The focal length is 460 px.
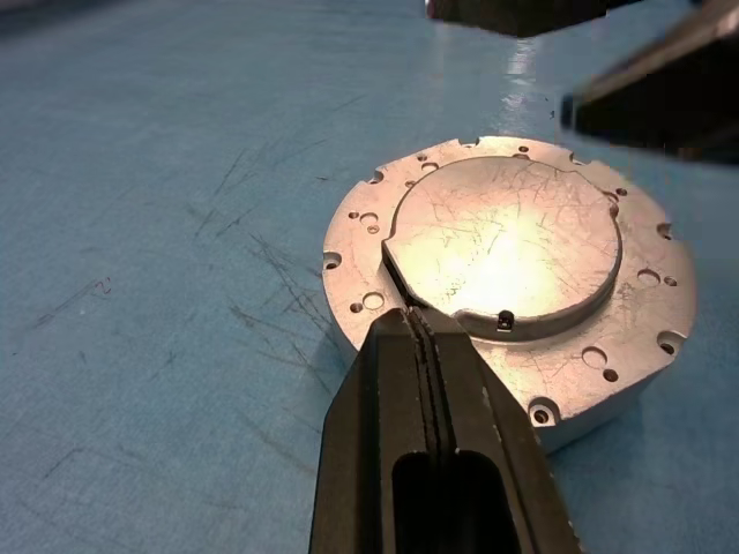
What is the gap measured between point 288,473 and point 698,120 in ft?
0.386

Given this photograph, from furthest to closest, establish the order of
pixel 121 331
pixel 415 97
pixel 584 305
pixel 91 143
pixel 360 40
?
pixel 360 40 > pixel 415 97 > pixel 91 143 > pixel 121 331 > pixel 584 305

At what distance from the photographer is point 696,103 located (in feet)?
0.259

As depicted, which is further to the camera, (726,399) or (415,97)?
(415,97)

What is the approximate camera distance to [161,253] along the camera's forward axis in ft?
0.598

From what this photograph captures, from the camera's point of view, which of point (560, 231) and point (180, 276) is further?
point (180, 276)

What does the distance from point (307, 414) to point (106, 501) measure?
5.3 cm

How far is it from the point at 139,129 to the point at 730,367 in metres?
0.294

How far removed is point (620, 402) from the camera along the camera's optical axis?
10.4 centimetres

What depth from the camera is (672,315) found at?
10.5 centimetres

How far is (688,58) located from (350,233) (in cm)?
8.2

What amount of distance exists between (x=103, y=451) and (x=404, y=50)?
329mm

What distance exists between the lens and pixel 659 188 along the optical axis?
20.4 centimetres

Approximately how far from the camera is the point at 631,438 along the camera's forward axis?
121 millimetres

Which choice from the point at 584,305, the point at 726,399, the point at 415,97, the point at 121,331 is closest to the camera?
the point at 584,305

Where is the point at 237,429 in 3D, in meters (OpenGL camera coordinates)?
(-0.036, -0.042, -0.126)

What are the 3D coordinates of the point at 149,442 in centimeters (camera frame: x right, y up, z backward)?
(-5.9, -4.5, -12.4)

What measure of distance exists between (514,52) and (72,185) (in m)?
0.303

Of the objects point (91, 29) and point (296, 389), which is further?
point (91, 29)

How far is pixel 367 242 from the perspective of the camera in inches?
4.92

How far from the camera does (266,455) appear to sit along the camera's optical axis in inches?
4.73

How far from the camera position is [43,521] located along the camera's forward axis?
0.110m

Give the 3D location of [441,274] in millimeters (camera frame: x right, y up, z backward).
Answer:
(18, 1, -110)
